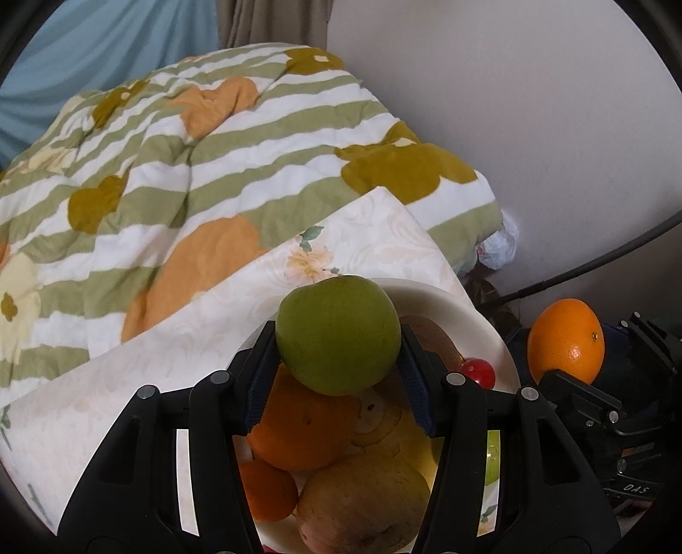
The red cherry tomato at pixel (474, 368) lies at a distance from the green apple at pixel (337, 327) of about 11.5 centimeters.
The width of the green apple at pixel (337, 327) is 4.7 centimeters.
